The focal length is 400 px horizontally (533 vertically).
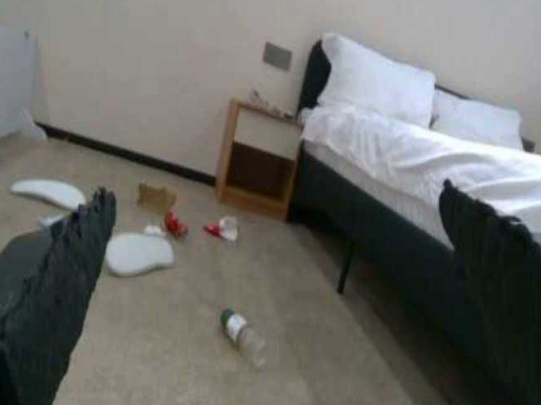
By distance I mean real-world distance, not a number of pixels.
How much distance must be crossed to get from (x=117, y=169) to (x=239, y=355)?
1.439m

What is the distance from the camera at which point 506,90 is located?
294.6cm

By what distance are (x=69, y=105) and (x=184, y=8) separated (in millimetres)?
815

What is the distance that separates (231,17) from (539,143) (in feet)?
7.911

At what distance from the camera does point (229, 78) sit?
2.517 meters

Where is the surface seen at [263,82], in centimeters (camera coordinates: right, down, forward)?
(-5.2, -58.0, 257.3)

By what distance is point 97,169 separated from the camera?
6.880 feet

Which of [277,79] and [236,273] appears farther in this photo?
[277,79]

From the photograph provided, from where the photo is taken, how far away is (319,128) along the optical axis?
6.905ft

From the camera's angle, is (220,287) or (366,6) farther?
(366,6)

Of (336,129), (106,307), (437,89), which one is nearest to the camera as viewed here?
(106,307)

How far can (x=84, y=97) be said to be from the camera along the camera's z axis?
91.81 inches

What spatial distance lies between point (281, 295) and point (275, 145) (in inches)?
38.05

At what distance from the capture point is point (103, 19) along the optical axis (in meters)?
2.278

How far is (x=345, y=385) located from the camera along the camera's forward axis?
1.114 meters

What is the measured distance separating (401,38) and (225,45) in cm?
117.3

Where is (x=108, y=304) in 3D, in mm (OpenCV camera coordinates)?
(-440, 208, 1055)

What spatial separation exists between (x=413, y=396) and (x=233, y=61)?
1.836 meters

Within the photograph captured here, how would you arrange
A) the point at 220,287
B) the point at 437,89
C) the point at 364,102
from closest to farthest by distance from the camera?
the point at 220,287 → the point at 364,102 → the point at 437,89

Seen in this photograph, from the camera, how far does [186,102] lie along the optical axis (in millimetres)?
2480

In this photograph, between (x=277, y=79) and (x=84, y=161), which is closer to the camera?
(x=84, y=161)

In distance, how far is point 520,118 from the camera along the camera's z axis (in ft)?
9.660

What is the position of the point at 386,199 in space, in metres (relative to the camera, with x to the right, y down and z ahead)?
(0.415, -0.008, 1.468)
